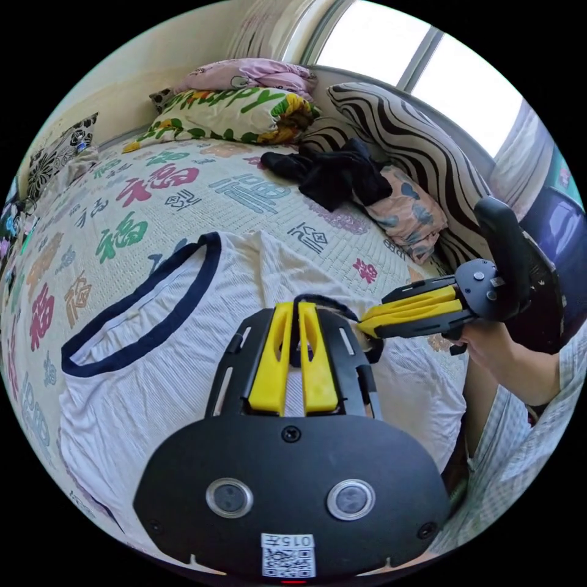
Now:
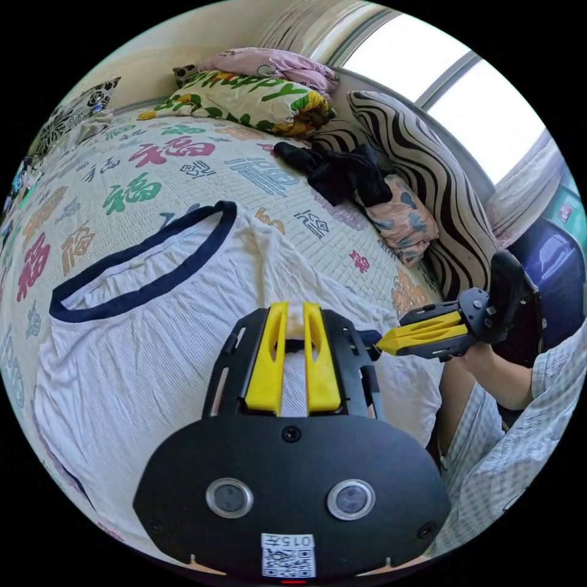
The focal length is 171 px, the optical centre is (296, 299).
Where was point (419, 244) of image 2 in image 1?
[428, 237]
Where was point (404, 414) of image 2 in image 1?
[425, 430]
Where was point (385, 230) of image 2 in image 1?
[390, 228]
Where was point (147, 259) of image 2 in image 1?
[140, 309]
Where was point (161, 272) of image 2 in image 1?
[155, 321]
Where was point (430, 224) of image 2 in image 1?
[437, 213]
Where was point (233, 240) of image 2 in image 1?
[223, 274]
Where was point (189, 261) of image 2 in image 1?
[180, 306]
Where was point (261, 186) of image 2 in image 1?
[249, 206]
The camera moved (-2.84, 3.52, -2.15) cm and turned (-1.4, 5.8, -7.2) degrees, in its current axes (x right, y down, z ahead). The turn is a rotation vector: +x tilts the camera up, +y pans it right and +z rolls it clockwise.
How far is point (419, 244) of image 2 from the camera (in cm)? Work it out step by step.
Match in image 1: (428, 237)
Lens distortion: too large to triangulate
Depth ≈ 48.9 cm
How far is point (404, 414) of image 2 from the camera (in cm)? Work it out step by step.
Match in image 1: (425, 430)
Lens distortion: too large to triangulate
Depth ≈ 25.0 cm
